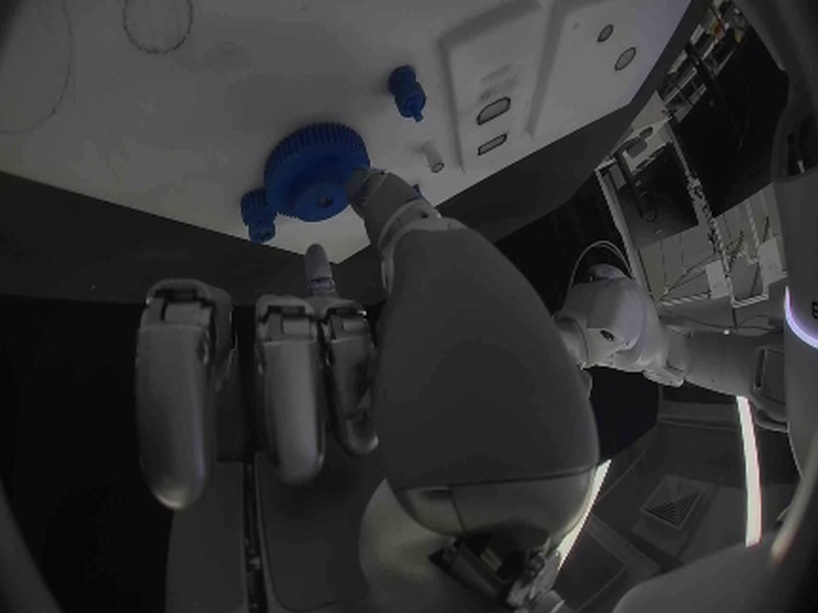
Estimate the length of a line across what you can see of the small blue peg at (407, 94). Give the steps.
True span ≈ 2.3 cm
Opposite edges: (396, 69), (420, 121)
Span in the image = √((420 − 396)² + (121 − 69)²) = 57 px
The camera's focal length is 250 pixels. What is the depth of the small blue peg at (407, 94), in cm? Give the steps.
Depth = focal length × true span / span in the image = 250 × 2.3 / 57 = 10.1 cm
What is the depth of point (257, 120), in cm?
9.7
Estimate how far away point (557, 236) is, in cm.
112.6
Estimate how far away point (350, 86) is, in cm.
10.3
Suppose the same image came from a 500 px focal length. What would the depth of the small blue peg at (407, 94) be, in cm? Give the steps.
Depth = focal length × true span / span in the image = 500 × 2.3 / 57 = 20.2 cm
